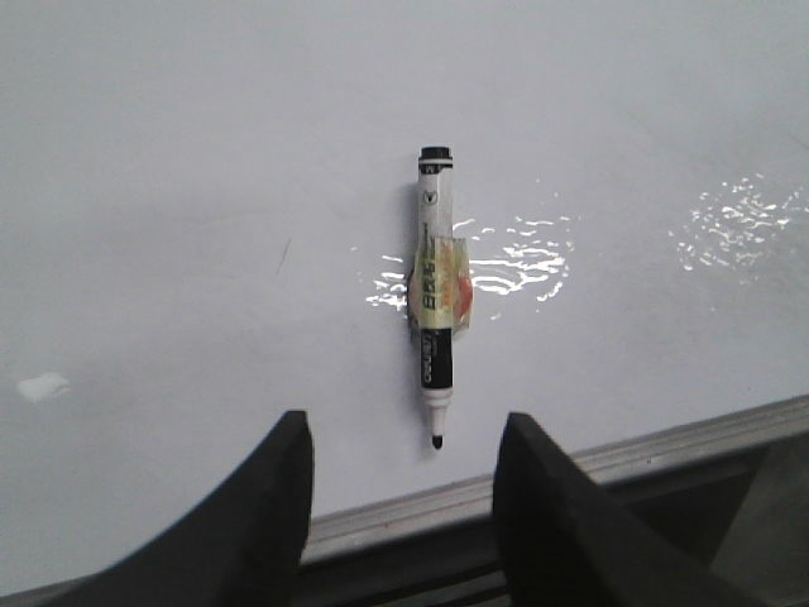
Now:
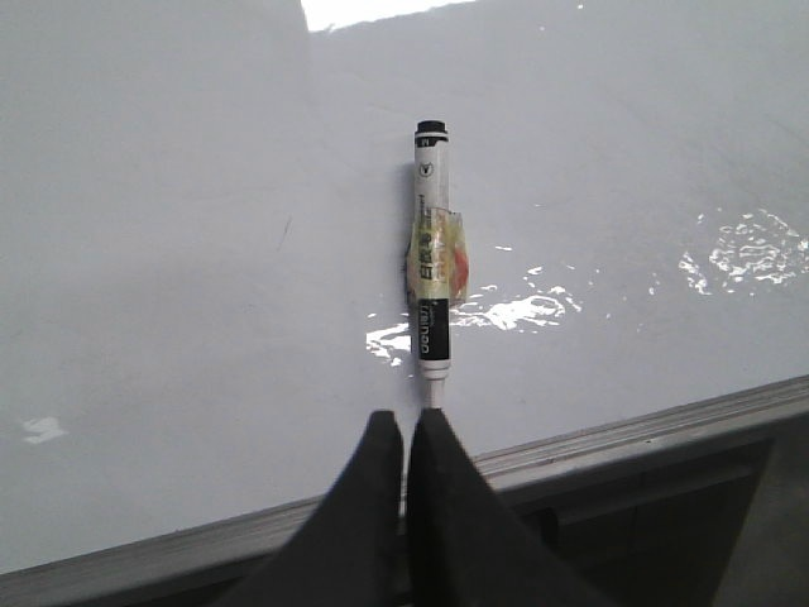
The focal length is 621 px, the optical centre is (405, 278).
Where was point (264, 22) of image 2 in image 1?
[261, 33]
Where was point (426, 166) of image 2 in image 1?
[430, 194]
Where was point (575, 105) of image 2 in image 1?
[586, 120]
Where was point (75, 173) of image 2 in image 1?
[67, 197]
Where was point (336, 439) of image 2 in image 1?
[338, 462]
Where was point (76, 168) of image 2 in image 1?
[68, 192]
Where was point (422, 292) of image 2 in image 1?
[425, 321]
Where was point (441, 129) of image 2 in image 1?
[446, 155]
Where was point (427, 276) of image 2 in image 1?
[431, 306]
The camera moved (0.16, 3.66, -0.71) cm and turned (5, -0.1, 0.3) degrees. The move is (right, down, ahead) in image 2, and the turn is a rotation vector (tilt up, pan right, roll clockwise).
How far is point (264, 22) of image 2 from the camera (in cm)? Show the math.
Match in image 1: (261, 33)
Lens distortion: small
Without the rotation = (261, 33) rotated by (-5, 0.1, -0.3) degrees = (265, 94)
Disparity in y = 94 - 22 = 72 px
Pixels from centre = 94 - 278 = -184 px
Depth = (focal length × move down - pixels from centre × move ahead) / disparity = (621 × 3.66 - (-184) × (-0.71)) / 72 = (2272.86 - 130.64) / 72 = 2142.22 / 72 = 29.8 cm
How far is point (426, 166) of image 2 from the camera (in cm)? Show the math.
Match in image 1: (430, 194)
Lens distortion: small
Without the rotation = (430, 194) rotated by (-5, 0.1, -0.3) degrees = (431, 249)
Disparity in y = 249 - 166 = 83 px
Pixels from centre = 249 - 278 = -29 px
Depth = (focal length × move down - pixels from centre × move ahead) / disparity = (621 × 3.66 - (-29) × (-0.71)) / 83 = (2272.86 - 20.59) / 83 = 2252.27 / 83 = 27.1 cm
